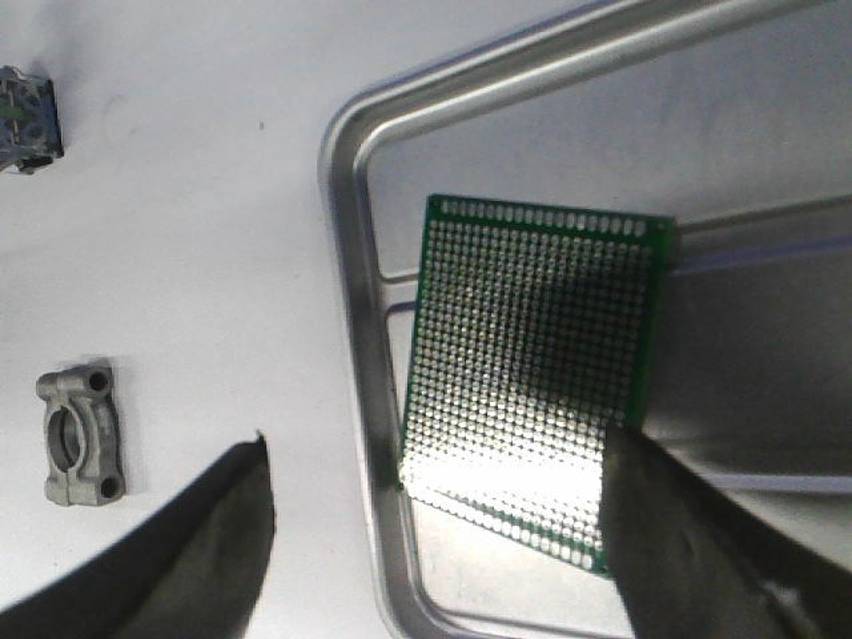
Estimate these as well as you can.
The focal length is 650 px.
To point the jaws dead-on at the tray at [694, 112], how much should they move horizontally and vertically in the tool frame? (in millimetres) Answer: Move the gripper 51 mm right and 60 mm up.
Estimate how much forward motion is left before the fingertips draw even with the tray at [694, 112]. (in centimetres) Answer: 3.9 cm ahead.
